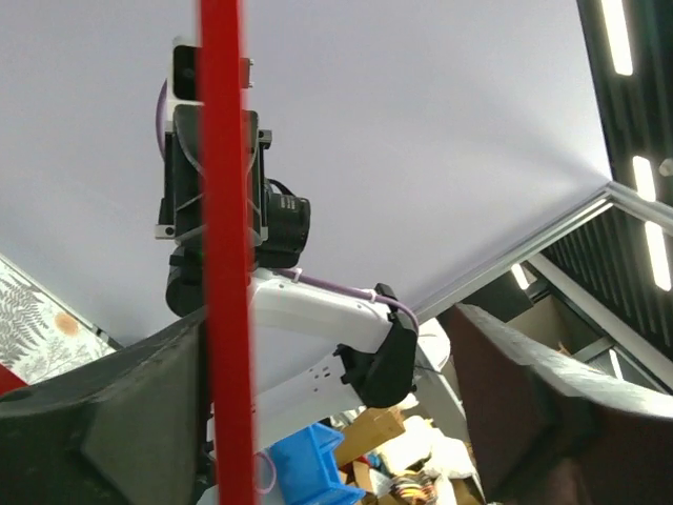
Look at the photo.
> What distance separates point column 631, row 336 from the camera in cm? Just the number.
412.2
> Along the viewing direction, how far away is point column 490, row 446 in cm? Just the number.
10.6
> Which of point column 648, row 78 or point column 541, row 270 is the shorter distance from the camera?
point column 648, row 78
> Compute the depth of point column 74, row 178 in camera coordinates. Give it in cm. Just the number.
69.9
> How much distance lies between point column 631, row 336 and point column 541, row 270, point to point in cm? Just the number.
102.0
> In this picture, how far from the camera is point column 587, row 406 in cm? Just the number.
6.5
